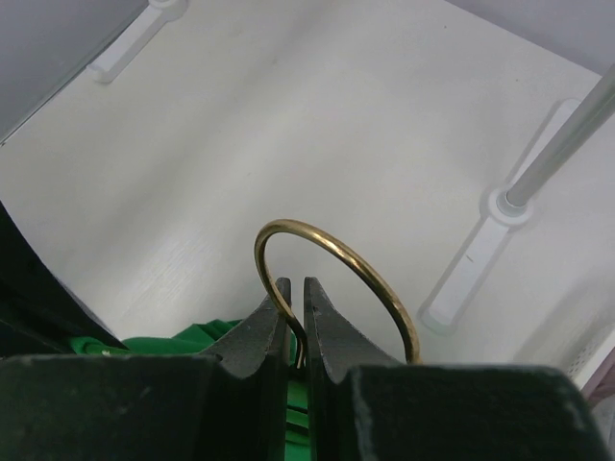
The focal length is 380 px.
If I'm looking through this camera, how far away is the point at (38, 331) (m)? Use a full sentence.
The range from the camera to the point at (38, 331) is 0.176 metres.
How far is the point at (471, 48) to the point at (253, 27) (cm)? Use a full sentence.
As the crow flies, the point at (471, 48) to the point at (253, 27) is 34.8 centimetres.
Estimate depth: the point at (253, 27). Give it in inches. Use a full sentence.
The distance from the camera to the point at (253, 27) is 24.3 inches.
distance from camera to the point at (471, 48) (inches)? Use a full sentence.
The point at (471, 48) sits 22.5 inches from the camera.
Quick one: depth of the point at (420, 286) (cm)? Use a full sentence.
The depth of the point at (420, 286) is 46.8 centimetres.
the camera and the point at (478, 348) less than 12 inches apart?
no
